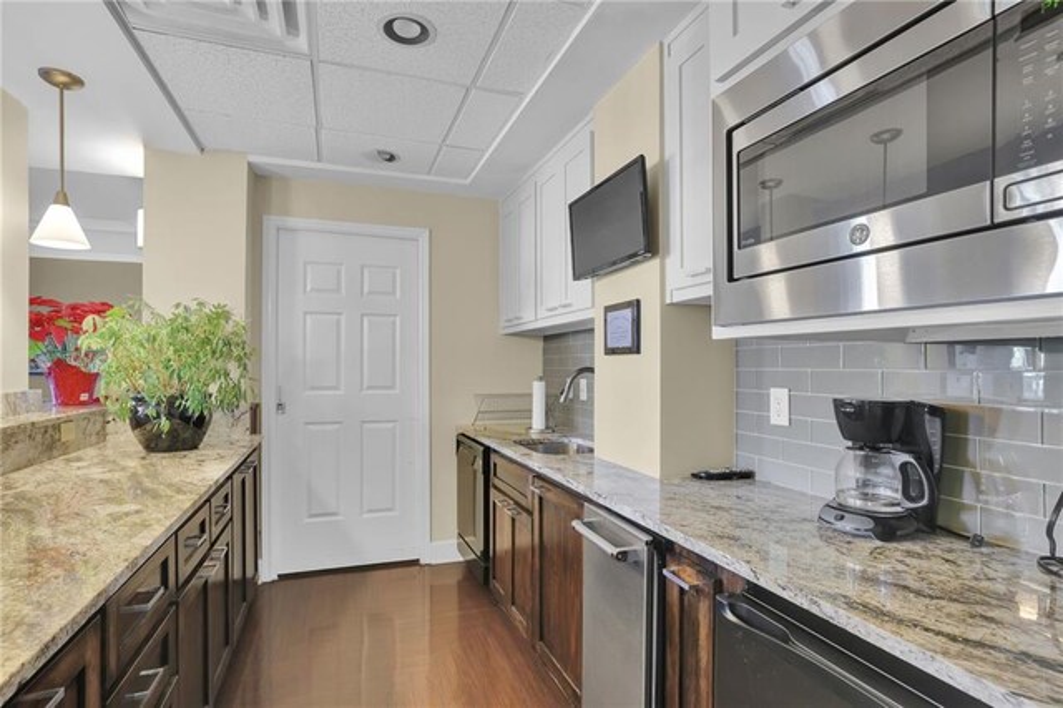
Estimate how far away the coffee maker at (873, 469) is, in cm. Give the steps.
Opposite edges: (883, 399), (883, 541)
Real size ≈ 32.9 cm
Size in the image = 541 - 399 = 142 px
Focal length ≈ 560 px
Depth = focal length · real size / size in the image = 560 · 32.9 / 142 = 129.7 cm
